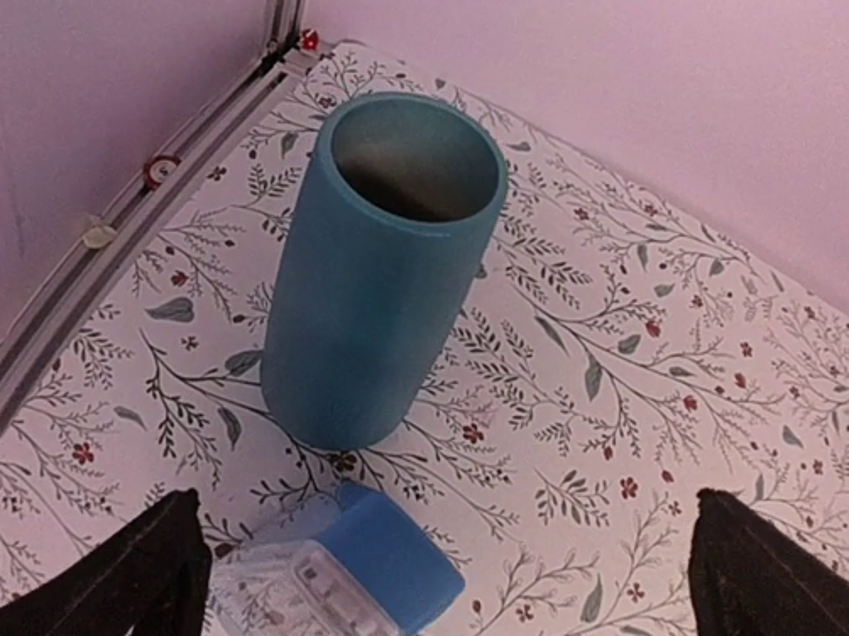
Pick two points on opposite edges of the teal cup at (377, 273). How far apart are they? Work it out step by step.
Actual size ≈ 7.3 cm
Edges: (287, 243), (462, 302)
Size in the image = √((462 − 287)² + (302 − 243)²) = 185 px
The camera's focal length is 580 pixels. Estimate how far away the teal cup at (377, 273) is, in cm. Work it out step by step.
Distance from the camera = focal length × actual size / size in the image = 580 × 7.3 / 185 = 22.9 cm
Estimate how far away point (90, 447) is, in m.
0.287
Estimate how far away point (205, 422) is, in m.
0.323
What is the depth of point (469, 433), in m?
0.376
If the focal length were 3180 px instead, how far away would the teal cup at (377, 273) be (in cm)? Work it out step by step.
Distance from the camera = focal length × actual size / size in the image = 3180 × 7.3 / 185 = 125.5 cm
